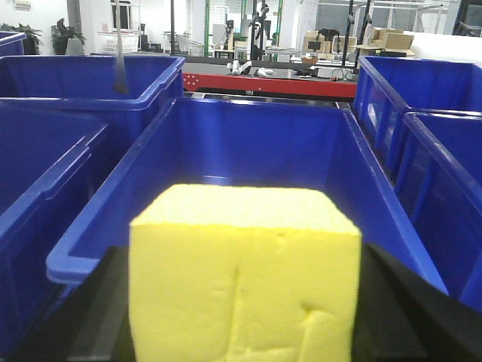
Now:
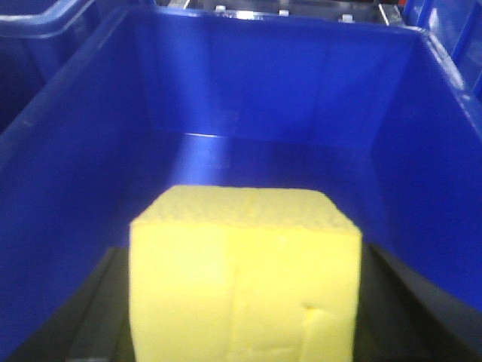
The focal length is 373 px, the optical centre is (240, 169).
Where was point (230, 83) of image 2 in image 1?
[234, 142]
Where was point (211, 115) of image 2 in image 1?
[221, 164]
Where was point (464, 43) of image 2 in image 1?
[386, 122]
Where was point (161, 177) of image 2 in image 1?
hidden
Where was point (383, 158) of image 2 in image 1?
[332, 189]
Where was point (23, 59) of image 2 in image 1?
[121, 122]
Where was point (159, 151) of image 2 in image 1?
hidden
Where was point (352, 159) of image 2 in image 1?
hidden
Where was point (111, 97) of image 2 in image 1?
[165, 145]
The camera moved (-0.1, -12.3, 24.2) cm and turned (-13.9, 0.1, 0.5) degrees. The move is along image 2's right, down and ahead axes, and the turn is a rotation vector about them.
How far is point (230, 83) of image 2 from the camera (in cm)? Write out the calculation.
In image 1: (234, 142)
Lens distortion: small
Without the rotation = (234, 142) rotated by (13.9, -0.1, -0.5) degrees = (232, 48)
Disparity in y = 48 − 83 = -35 px
Pixels from centre = 48 − 169 = -121 px
Depth = (focal length × move down − pixels from centre × move ahead) ÷ disparity = (373 × (-12.3) − (-121) × 24.2) ÷ (-35) = (-4587.9 − (-2928.2)) ÷ (-35) = -1659.7 ÷ (-35) = 47.4 cm
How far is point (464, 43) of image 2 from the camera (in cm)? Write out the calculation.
In image 1: (386, 122)
Lens distortion: small
Without the rotation = (386, 122) rotated by (13.9, -0.1, -0.5) degrees = (394, 24)
Disparity in x = 394 − 464 = -70 px
Pixels from centre = 394 − 240 = 154 px
Depth = (focal length × move right − pixels from centre × move ahead) ÷ disparity = (373 × (-0.1) − 154 × 24.2) ÷ (-70) = (-37.3 − 3726.8) ÷ (-70) = -3764.1 ÷ (-70) = 53.8 cm
